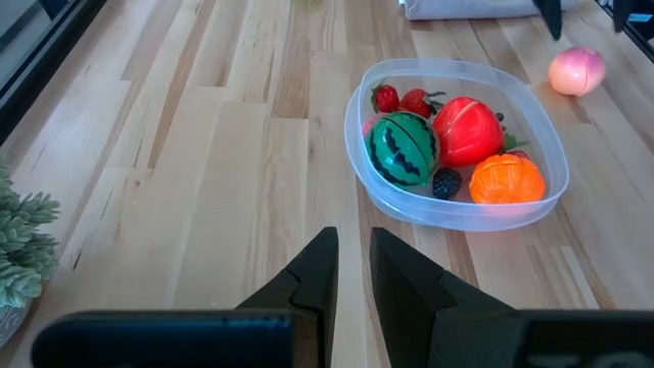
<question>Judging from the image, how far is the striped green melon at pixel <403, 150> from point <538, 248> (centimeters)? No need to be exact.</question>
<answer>They're about 14 cm apart.</answer>
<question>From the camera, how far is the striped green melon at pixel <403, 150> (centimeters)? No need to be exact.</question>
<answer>Maybe 23 cm.</answer>
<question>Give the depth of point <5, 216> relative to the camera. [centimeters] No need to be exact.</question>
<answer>I'd say 17 cm.</answer>
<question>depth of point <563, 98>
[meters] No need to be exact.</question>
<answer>Its depth is about 0.37 m.</answer>
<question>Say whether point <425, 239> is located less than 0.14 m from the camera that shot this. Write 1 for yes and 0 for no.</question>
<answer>0</answer>
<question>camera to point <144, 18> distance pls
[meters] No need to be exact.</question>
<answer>Maybe 0.42 m.</answer>
